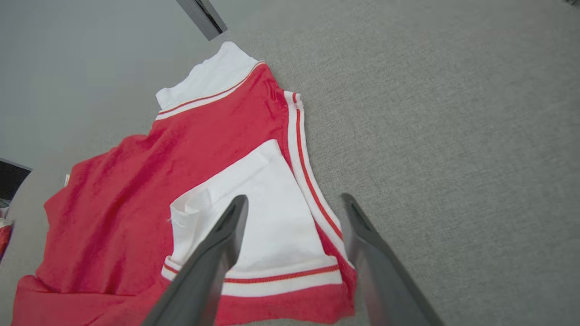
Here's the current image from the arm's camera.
measured depth of the striped neckline at column 312, row 180: 17.7 centimeters
measured depth of the surface at column 231, row 245: 8.3 centimeters
measured depth of the surface at column 89, row 55: 59.5 centimeters
measured depth of the surface at column 417, row 55: 19.1 centimeters
measured depth of the surface at column 420, row 34: 19.9 centimeters
measured depth of the surface at column 218, row 136: 23.6 centimeters
